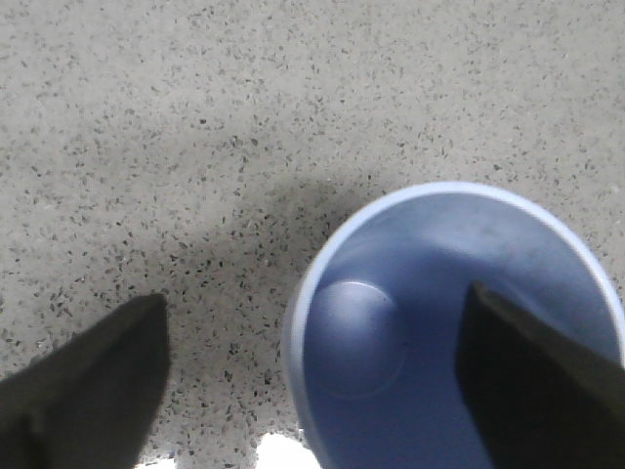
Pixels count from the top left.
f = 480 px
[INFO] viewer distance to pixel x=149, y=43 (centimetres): 22
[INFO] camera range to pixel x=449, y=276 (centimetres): 16
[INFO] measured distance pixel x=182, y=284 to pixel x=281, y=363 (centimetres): 5
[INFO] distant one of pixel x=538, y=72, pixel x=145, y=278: pixel x=538, y=72
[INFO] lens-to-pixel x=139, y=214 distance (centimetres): 20
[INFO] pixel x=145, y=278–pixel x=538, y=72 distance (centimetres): 22
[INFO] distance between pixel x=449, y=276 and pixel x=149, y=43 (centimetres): 17
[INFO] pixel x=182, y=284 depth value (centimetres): 20
